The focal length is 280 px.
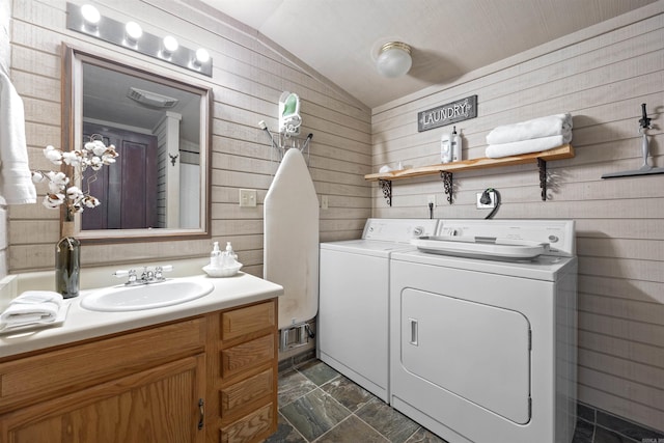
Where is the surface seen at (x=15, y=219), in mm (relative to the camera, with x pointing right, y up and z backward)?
(-1371, 9, -1202)

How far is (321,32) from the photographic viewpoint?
190cm

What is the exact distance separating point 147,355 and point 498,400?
1471 millimetres

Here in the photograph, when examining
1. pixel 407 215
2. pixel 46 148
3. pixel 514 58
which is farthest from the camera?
pixel 407 215

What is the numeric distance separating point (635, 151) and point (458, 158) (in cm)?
88

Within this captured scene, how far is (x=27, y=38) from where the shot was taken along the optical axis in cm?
122

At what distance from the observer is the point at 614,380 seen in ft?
4.98

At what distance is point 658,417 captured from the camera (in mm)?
1400

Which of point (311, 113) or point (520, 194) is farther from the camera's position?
point (311, 113)

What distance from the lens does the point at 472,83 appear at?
6.68 feet

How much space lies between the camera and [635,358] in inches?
57.7

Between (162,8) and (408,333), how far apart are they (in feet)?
7.60

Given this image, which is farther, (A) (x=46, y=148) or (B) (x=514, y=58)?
(B) (x=514, y=58)

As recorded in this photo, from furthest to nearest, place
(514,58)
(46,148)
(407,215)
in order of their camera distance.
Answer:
(407,215) → (514,58) → (46,148)

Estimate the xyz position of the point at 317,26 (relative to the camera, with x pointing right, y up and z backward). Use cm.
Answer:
(-9, 130, -186)

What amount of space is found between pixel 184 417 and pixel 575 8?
2.72m

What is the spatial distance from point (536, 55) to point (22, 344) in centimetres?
276

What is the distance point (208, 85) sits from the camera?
172cm

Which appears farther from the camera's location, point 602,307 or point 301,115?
point 301,115

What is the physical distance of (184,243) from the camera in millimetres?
1638

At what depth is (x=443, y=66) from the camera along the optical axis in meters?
2.03

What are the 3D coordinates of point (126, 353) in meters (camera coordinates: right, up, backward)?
(-0.72, -0.46, -0.97)

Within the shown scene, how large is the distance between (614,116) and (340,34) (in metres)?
1.68
